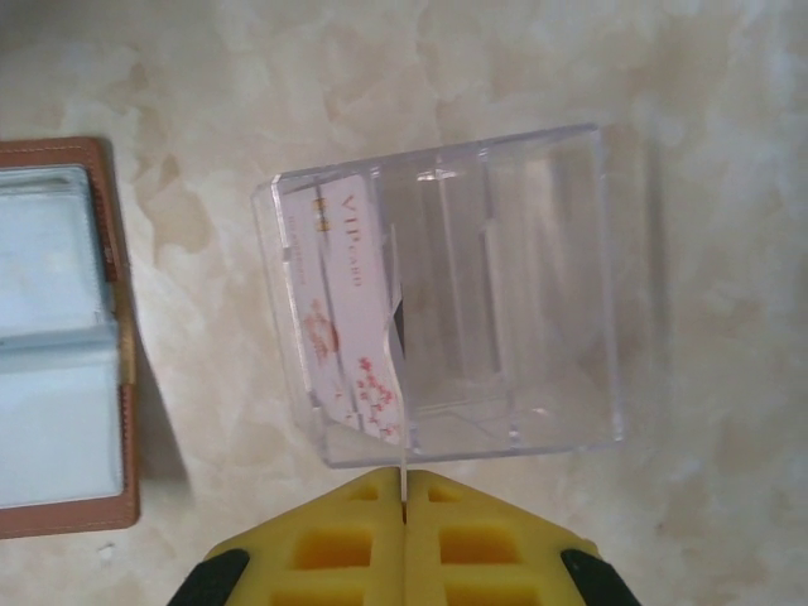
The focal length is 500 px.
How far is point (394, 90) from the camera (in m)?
0.200
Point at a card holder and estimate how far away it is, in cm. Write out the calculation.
Location: (68, 455)
Endpoints: (69, 138), (69, 530)
Span in the image = 530 - 138 = 392 px
Actual span ~ 15.7 cm
Depth = focal length * actual span / span in the image = 500 * 15.7 / 392 = 20.0 cm
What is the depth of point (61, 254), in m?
0.194
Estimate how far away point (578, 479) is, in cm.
23.2
